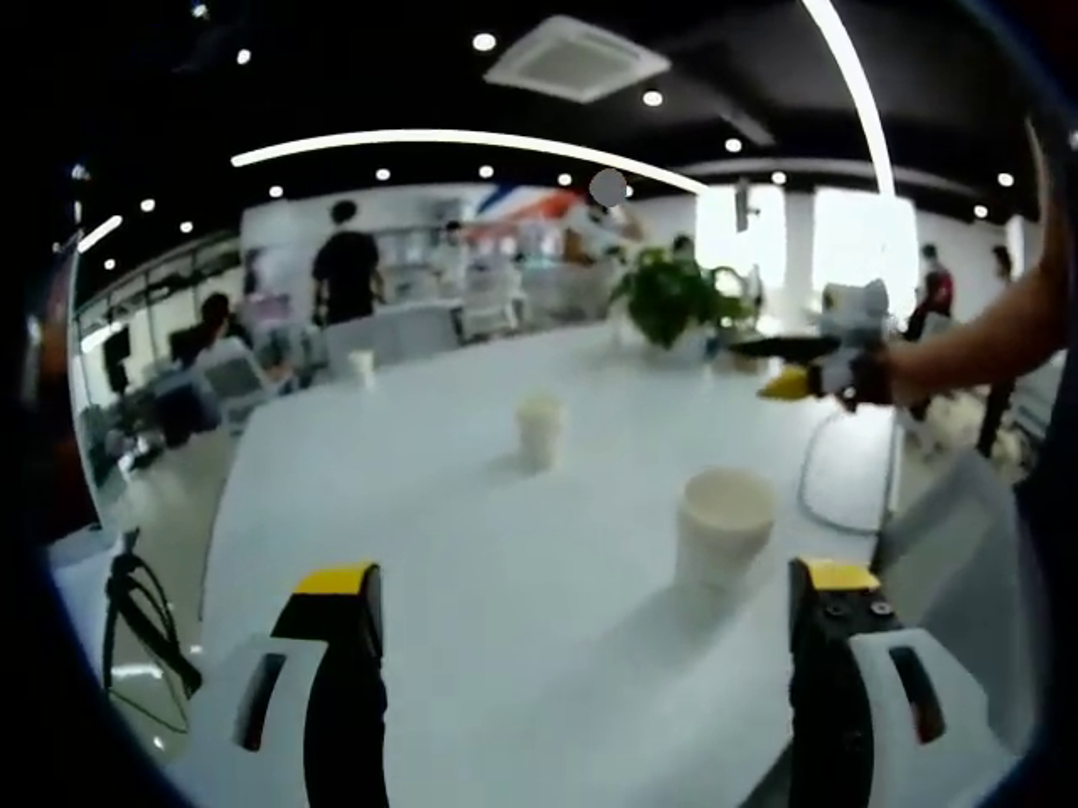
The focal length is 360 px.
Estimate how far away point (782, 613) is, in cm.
25.0
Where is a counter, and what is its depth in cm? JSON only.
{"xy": [438, 556], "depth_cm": 34.3}
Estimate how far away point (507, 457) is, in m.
0.542
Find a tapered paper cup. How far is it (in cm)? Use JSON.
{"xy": [725, 526], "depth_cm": 22.7}
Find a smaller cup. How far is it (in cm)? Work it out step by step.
Position in the image: (538, 430)
Edge pixels: (519, 430), (561, 430)
Span in pixels = 561 - 519 = 42 px
Actual span: about 5.9 cm
Distance from the camera = focal length * actual span / span in pixels = 360 * 5.9 / 42 = 50.6 cm
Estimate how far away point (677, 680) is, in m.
0.209
